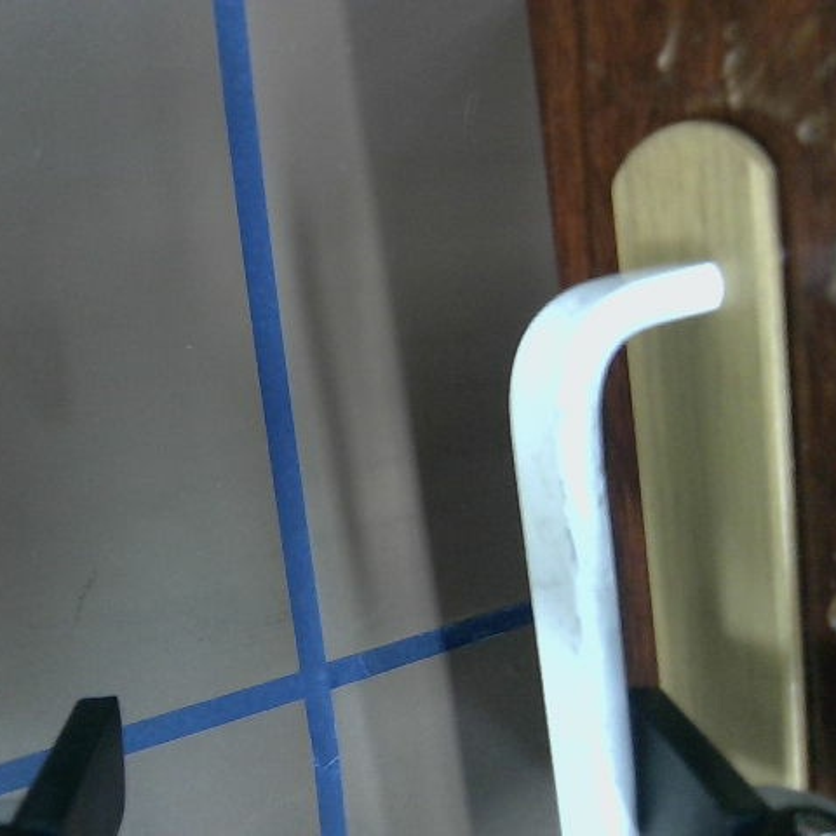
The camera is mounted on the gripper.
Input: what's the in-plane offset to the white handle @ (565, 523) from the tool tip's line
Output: right 31 mm, then up 44 mm
